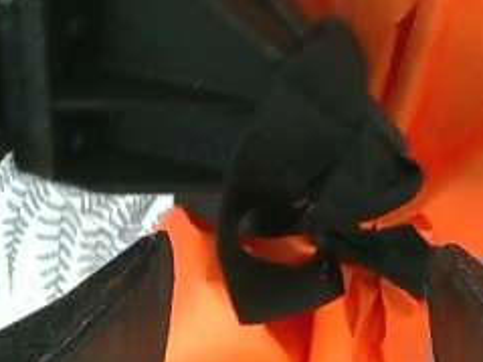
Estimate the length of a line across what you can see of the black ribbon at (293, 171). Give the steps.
Real size: about 4.2 cm
Endpoints: (225, 184), (406, 150)
Apparent size = sqrt((406 - 225)^2 + (184 - 150)^2) = 184 px
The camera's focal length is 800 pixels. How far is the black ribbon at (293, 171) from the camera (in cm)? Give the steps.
Distance = focal length * real size / apparent size = 800 * 4.2 / 184 = 18.3 cm
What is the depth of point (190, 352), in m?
0.224
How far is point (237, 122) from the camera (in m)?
0.178
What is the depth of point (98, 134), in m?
0.185
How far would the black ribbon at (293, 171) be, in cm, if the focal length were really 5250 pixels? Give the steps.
Distance = focal length * real size / apparent size = 5250 * 4.2 / 184 = 119.8 cm
